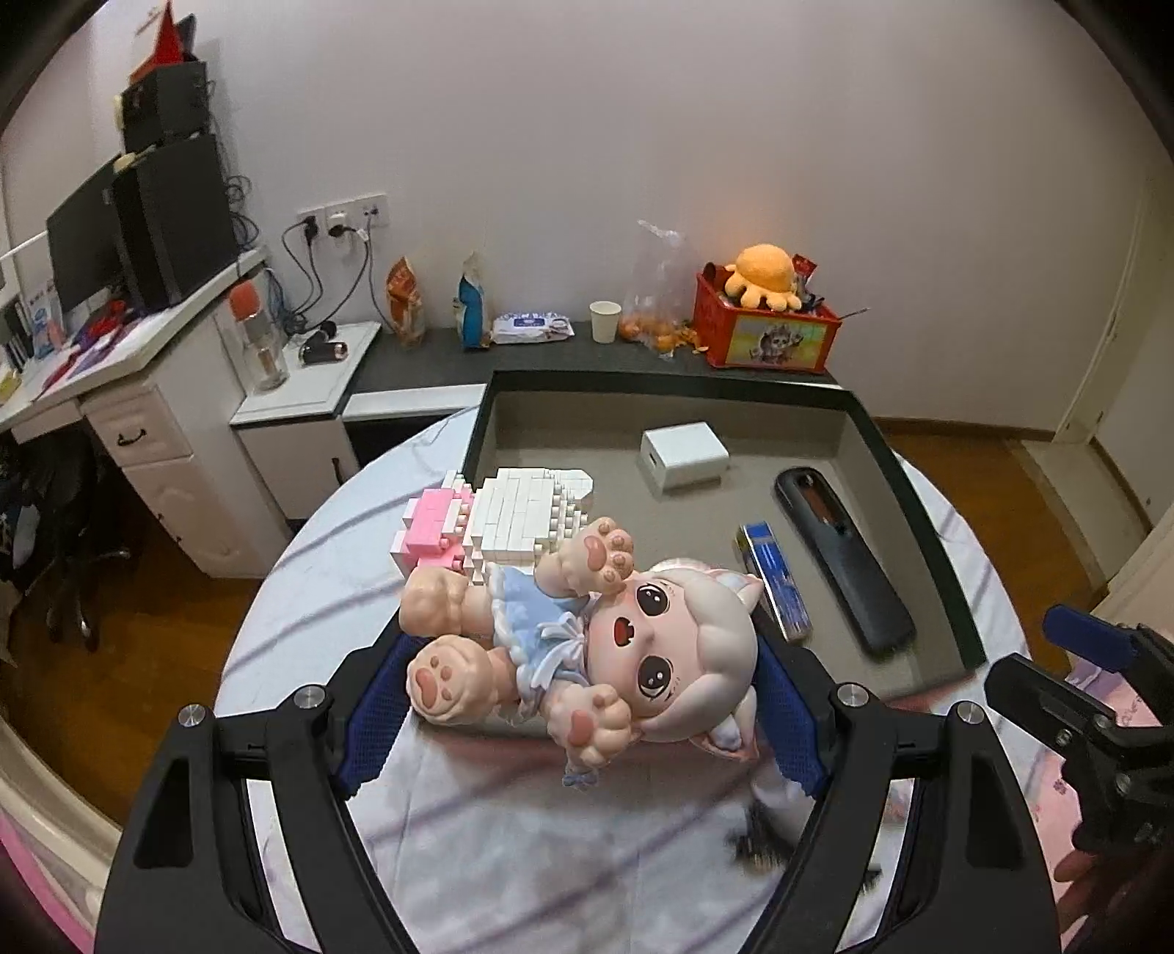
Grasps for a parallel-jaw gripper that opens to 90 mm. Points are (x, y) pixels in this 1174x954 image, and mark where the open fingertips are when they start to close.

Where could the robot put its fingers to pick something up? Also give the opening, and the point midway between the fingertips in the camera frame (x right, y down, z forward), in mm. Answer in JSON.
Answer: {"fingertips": [[635, 473], [731, 460]], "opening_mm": 74, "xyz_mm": [77, -11, 311]}

